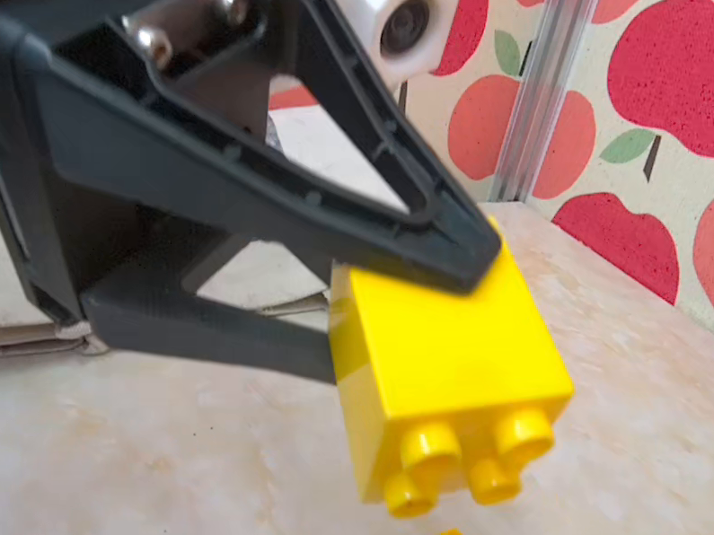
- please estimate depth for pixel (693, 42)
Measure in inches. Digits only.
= 24.0
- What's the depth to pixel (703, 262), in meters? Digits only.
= 0.618
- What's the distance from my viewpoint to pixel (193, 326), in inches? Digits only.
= 4.9
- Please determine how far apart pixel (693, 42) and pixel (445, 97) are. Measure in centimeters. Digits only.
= 25.6
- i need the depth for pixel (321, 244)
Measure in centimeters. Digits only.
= 9.6
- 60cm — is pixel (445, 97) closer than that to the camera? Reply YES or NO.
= NO
